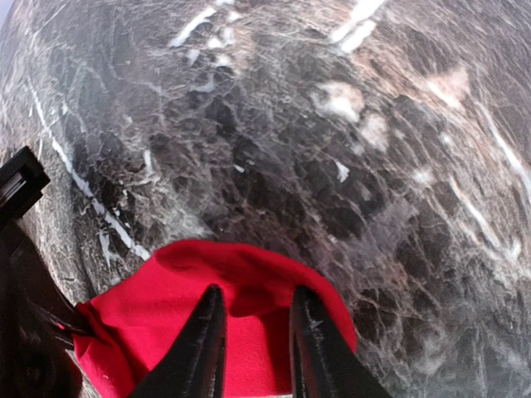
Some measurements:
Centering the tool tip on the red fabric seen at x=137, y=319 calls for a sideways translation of two inches to the left.
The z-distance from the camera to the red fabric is five inches.
